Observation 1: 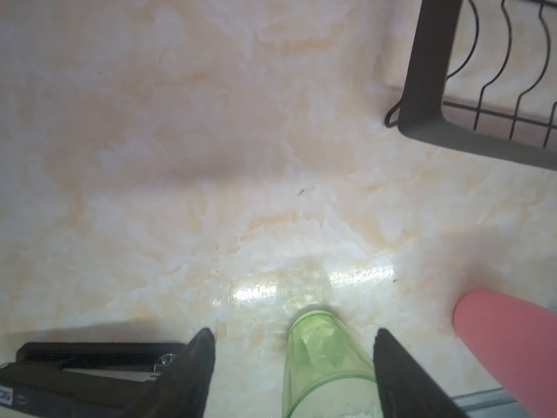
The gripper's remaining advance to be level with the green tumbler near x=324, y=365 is 0.035 metres.
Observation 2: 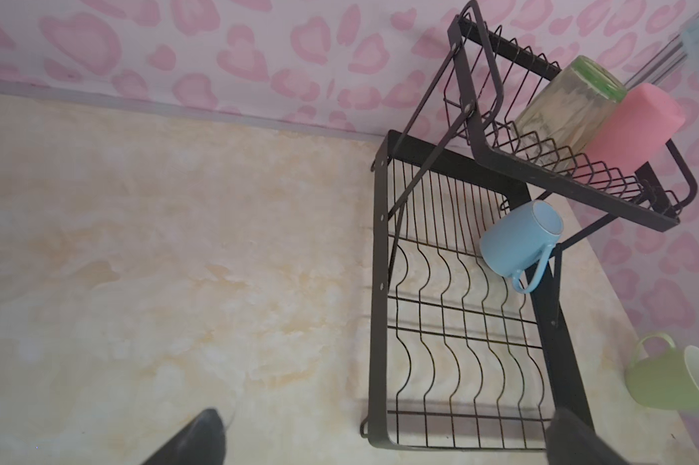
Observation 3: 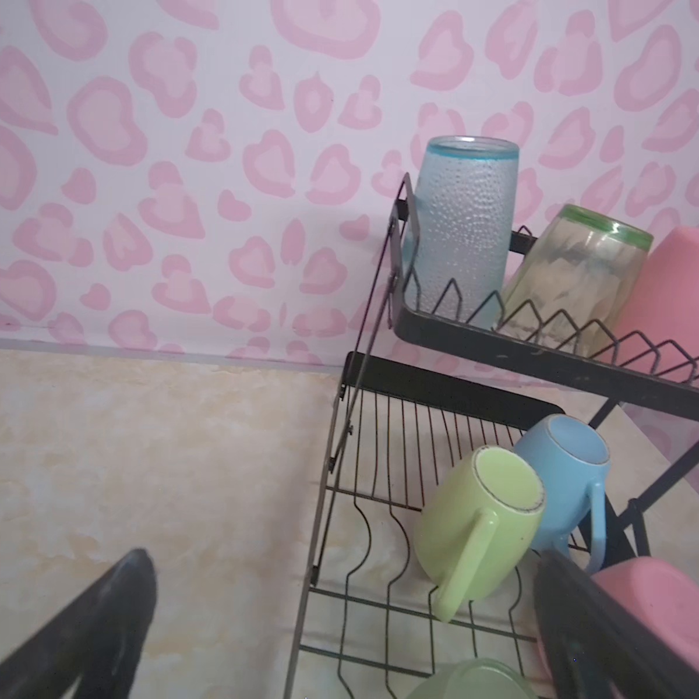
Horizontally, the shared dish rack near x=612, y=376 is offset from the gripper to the right.
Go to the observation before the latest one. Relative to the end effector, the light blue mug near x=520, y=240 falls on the right.
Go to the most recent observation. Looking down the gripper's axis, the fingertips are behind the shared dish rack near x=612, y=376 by 0.121 metres.
